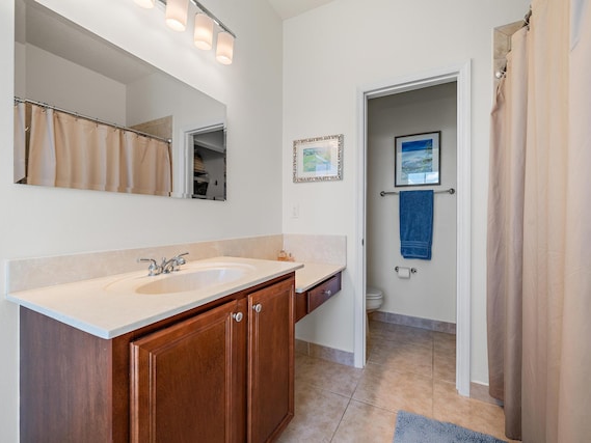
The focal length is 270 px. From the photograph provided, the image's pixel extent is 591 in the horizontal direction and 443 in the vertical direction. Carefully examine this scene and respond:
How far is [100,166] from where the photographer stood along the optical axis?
3.59 feet

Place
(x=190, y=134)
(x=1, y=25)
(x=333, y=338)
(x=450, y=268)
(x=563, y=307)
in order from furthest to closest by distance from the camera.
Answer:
1. (x=450, y=268)
2. (x=333, y=338)
3. (x=190, y=134)
4. (x=1, y=25)
5. (x=563, y=307)

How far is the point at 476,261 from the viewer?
1.60 metres

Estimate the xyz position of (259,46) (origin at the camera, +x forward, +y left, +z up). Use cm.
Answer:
(197, 26, 129)

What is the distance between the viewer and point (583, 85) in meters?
0.65

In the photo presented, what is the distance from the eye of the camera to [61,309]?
2.31ft

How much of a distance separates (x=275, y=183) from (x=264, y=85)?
28.8 inches

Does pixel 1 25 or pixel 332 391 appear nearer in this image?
pixel 1 25

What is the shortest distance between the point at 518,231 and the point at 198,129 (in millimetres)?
1711

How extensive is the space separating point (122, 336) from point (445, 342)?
2.55m

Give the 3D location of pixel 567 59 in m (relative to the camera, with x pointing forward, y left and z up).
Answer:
(0.76, -0.81, 0.48)

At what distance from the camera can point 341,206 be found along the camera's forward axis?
1.97 m

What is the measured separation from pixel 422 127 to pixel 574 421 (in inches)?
98.9

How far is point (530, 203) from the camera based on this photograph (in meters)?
1.00

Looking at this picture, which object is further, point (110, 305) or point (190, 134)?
point (190, 134)

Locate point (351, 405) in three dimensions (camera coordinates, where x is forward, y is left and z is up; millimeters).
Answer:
(1564, -336, -1085)

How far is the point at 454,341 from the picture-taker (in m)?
2.32

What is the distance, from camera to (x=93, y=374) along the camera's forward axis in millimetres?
641

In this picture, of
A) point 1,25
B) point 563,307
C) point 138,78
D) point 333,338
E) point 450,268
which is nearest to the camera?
point 563,307

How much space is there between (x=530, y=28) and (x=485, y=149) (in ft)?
2.06

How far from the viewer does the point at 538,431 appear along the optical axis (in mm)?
974

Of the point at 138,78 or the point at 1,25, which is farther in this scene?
the point at 138,78

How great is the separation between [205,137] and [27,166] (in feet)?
2.58
